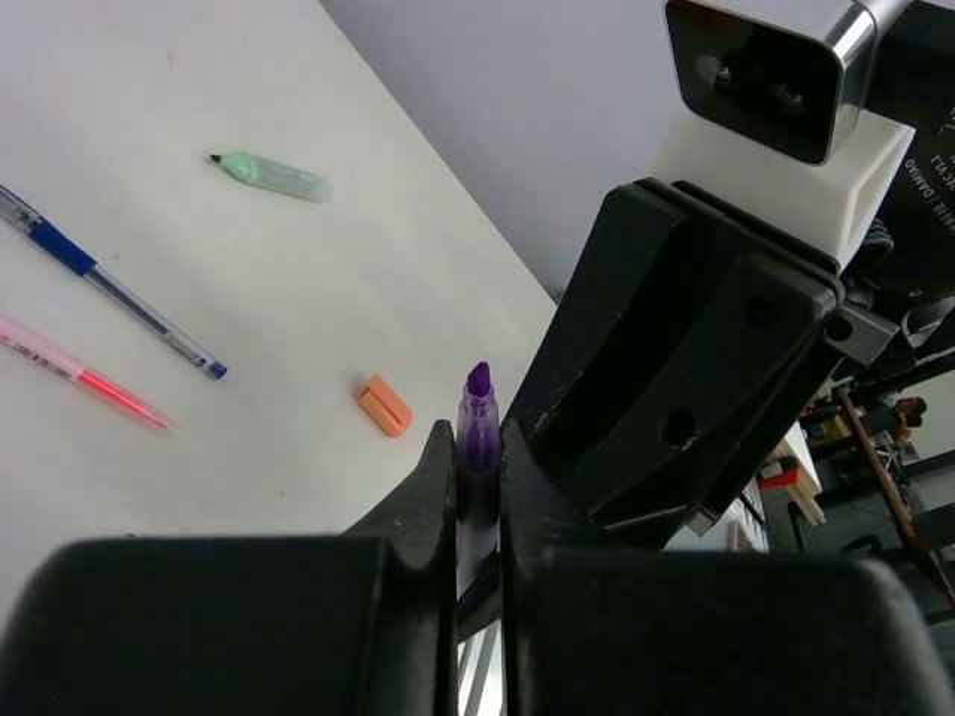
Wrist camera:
Suppose the pink pen @ [18, 336] is rotated so it points at the small purple cap @ [479, 381]. Does it then point left or right in the camera's view? right
Would it be false to say the pink pen @ [18, 336] is to the right of the small purple cap @ [479, 381] from the camera's view? yes
Turn the image a quarter turn counterclockwise. Which of the small purple cap @ [479, 381] or the blue pen @ [18, 212] would then be further left? the blue pen
If you rotated this photo by 180 degrees, would the pink pen @ [18, 336] be the lower of the two, compared with the blue pen @ [18, 212]? no
